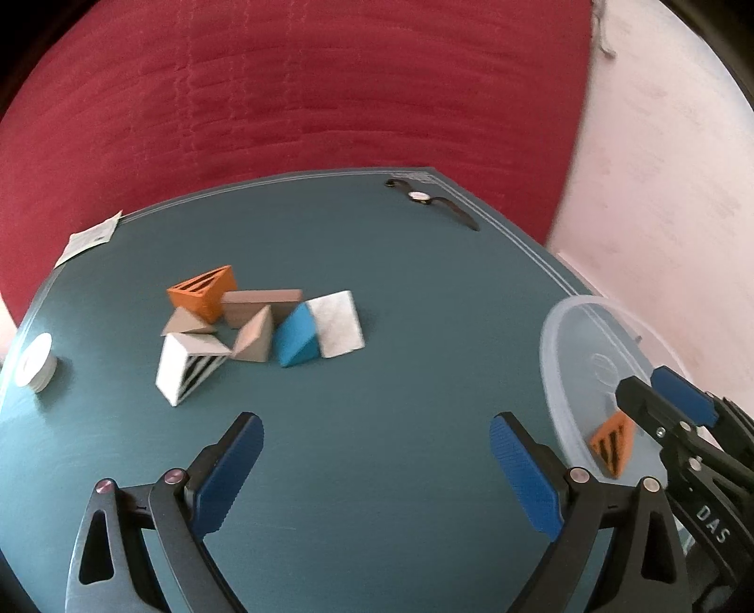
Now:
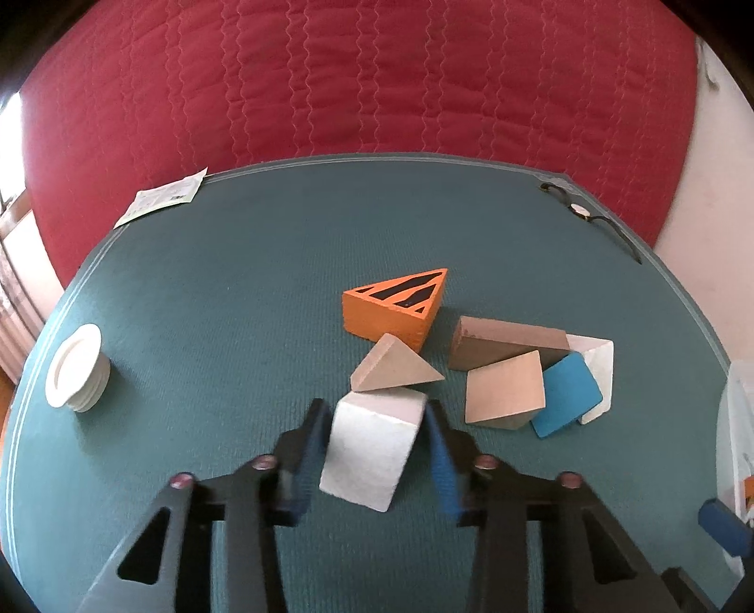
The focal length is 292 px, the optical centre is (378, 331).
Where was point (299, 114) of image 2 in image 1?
[187, 157]
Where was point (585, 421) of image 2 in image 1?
[328, 355]
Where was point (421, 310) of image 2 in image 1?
[201, 292]
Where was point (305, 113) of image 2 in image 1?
[191, 155]
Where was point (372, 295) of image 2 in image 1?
[180, 288]
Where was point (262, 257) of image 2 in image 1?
[145, 278]
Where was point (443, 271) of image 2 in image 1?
[226, 267]
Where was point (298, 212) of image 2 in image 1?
[173, 242]
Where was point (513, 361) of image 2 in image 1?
[257, 314]
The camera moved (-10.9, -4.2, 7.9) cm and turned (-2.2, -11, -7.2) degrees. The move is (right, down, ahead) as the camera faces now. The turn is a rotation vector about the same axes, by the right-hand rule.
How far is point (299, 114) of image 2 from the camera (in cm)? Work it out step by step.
Same point in image 1: (187, 157)
Lens distortion: too large to triangulate
Estimated depth ≈ 33.2 cm
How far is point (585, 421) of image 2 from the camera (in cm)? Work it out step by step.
Same point in image 1: (328, 355)
Lens distortion: too large to triangulate
Estimated depth ≈ 12.3 cm
